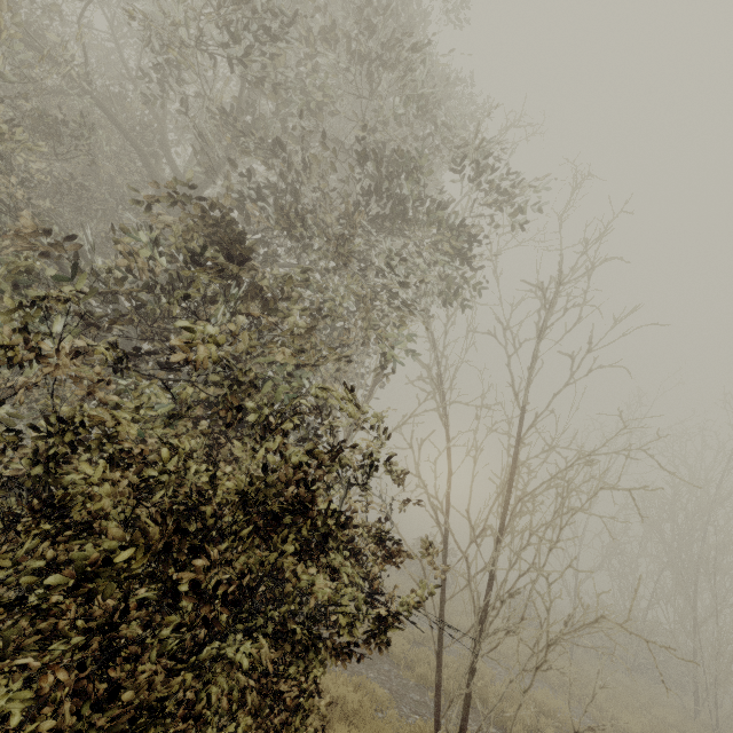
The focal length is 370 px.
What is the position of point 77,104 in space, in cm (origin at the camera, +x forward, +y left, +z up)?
(902, 712, 644)

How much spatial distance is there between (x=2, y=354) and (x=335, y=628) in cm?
389

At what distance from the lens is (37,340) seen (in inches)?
93.6

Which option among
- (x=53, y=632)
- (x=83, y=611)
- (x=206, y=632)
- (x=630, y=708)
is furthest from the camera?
(x=630, y=708)

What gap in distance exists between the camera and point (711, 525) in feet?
56.3

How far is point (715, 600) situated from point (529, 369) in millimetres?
16378

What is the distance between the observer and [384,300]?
573 centimetres

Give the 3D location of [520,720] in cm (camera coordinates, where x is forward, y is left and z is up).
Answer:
(919, -386, -889)

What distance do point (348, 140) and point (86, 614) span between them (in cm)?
1214

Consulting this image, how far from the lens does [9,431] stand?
191 cm

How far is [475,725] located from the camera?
28.6 feet

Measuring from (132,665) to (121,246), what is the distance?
12.6 ft

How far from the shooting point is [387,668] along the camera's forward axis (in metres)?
10.2

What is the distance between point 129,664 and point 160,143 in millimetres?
10543

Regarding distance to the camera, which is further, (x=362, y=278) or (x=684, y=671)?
(x=684, y=671)

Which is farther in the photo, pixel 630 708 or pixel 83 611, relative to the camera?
pixel 630 708

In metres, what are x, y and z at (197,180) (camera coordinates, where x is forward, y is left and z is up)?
(9.60, 4.43, 4.88)

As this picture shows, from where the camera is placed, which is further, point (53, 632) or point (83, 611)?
point (83, 611)

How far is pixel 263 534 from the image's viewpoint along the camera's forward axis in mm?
2320

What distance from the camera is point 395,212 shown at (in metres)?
6.39

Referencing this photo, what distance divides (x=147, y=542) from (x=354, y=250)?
4.88 m

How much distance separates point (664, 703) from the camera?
15578 millimetres

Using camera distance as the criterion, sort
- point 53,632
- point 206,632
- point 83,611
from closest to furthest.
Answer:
point 53,632 → point 83,611 → point 206,632
